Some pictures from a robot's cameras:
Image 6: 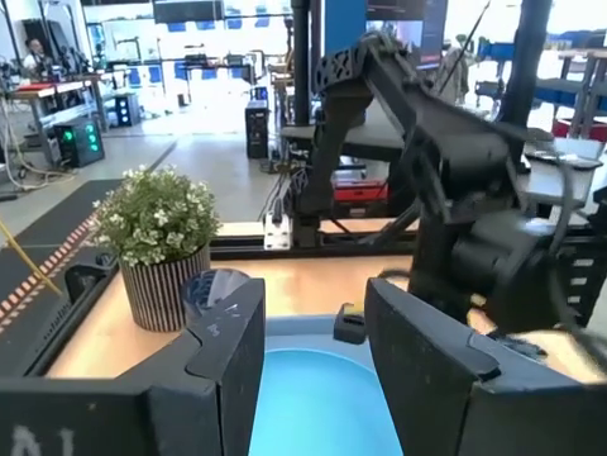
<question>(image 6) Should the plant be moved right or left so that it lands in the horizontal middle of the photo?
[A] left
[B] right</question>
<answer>B</answer>
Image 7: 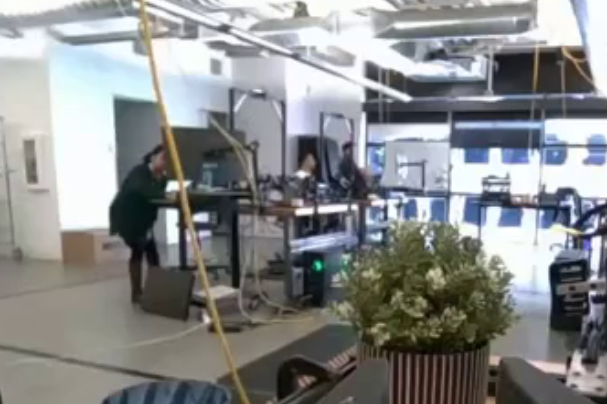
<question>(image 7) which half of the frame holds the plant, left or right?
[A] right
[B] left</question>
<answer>A</answer>
